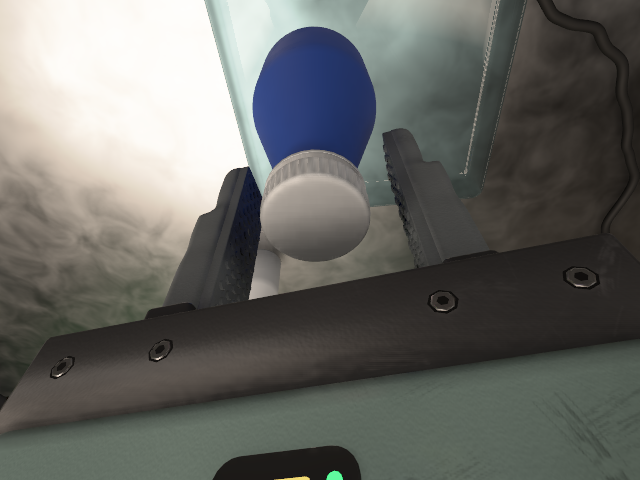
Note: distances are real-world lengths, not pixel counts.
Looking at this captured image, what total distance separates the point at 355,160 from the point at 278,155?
23mm

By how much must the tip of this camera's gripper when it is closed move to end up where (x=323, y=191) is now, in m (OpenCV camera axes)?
(0.001, 0.017, -0.064)

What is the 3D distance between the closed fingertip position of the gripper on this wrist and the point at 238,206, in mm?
40

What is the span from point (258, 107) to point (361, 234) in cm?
6.9

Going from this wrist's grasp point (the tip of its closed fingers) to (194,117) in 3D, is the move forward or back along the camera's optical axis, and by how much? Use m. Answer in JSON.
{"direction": "forward", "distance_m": 0.260}

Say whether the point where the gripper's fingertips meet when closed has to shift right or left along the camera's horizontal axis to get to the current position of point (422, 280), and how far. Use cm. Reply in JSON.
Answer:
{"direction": "right", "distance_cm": 1.8}

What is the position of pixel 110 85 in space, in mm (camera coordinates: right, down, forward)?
(-221, -163, 387)

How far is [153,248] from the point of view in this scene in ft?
1.751

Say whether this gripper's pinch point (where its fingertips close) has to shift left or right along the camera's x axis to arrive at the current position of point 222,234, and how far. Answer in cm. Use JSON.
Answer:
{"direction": "left", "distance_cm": 3.0}

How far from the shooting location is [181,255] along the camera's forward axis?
543mm

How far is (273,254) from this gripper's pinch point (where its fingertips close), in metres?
0.393

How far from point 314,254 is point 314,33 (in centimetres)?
9.8

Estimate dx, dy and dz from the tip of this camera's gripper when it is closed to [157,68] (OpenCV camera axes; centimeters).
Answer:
(-16.7, -14.8, 22.7)

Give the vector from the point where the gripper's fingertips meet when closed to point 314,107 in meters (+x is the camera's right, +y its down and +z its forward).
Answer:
(-0.002, -0.012, -0.039)

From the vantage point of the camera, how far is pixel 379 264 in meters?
0.561

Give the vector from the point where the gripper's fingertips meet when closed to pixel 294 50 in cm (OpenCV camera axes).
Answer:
(-0.9, -3.9, -1.9)

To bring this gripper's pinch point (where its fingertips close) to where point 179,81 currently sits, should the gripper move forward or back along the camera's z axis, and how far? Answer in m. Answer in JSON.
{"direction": "forward", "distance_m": 0.235}

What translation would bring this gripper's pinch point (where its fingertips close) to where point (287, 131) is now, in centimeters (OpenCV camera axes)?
(-1.0, -0.4, -4.2)

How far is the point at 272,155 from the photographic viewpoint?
113 mm

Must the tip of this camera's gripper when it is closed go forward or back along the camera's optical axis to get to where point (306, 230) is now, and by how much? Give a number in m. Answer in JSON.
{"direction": "back", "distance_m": 0.057}
